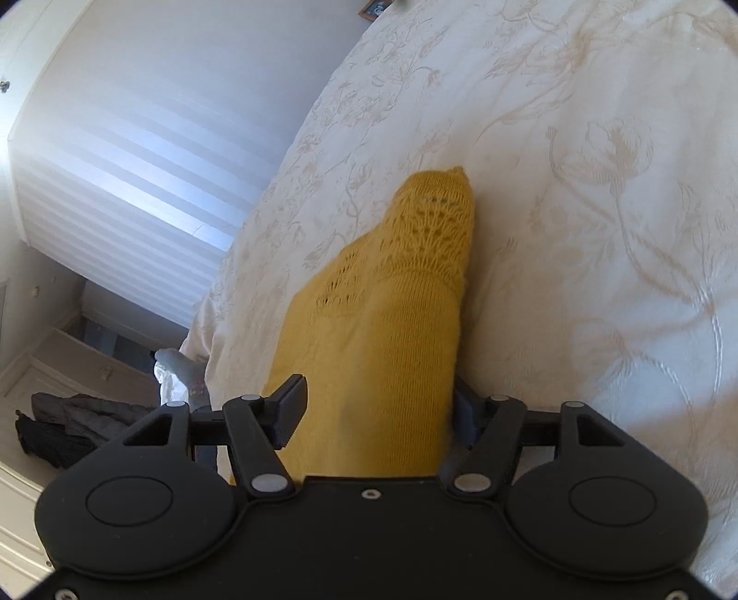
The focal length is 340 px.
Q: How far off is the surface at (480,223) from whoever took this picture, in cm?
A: Looks like 18.7 cm.
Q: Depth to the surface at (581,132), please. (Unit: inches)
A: The camera is 5.6 in from the surface at (581,132).
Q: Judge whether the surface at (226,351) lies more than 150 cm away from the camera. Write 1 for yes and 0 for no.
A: 0
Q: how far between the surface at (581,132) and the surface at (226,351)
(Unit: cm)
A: The distance is about 63.7 cm.
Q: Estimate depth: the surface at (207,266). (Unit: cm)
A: 161.7 cm, roughly.
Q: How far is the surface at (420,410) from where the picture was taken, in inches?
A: The depth is 4.7 in.
